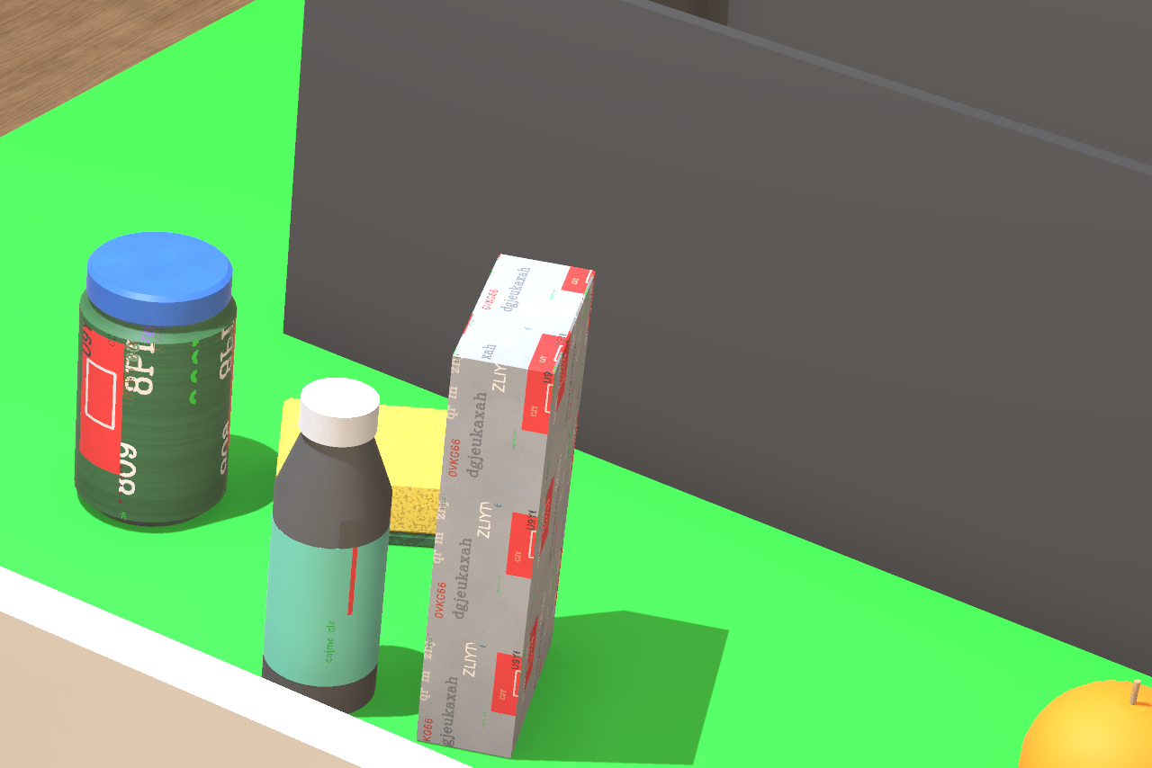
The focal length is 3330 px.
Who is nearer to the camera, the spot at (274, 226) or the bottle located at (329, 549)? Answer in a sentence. Of the spot at (274, 226) and the bottle located at (329, 549), the camera is closer to the bottle located at (329, 549).
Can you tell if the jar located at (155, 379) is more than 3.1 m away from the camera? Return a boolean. false
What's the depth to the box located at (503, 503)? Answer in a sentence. The box located at (503, 503) appears at a camera distance of 1.24 m.
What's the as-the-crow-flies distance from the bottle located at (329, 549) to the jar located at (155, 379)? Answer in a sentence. Taking depth into account, the bottle located at (329, 549) and the jar located at (155, 379) are 0.15 m apart.
